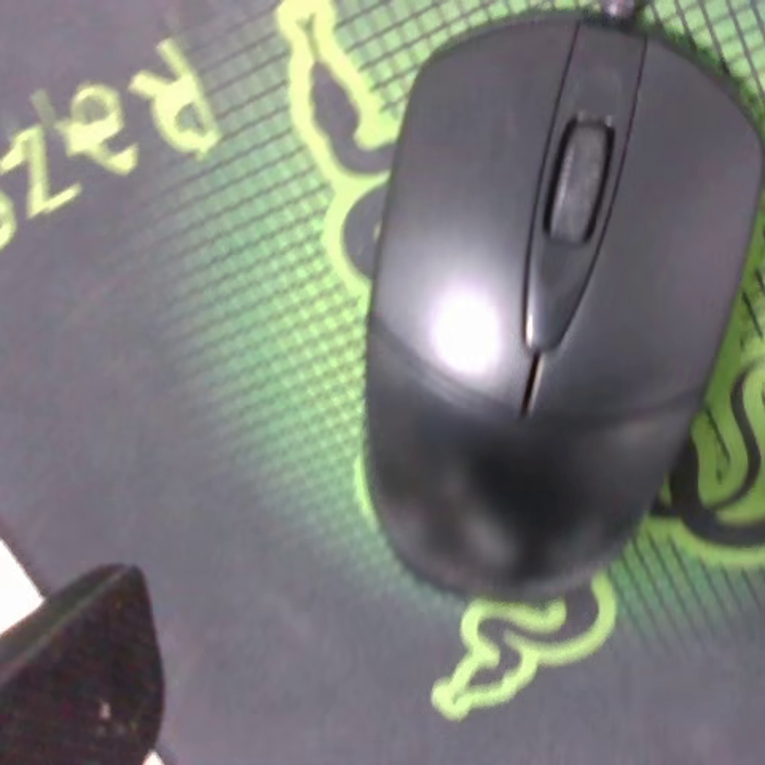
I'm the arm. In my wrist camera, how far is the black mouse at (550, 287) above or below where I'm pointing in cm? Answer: 3.3 cm up.
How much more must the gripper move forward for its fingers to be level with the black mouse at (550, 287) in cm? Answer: Close to 3.9 cm.
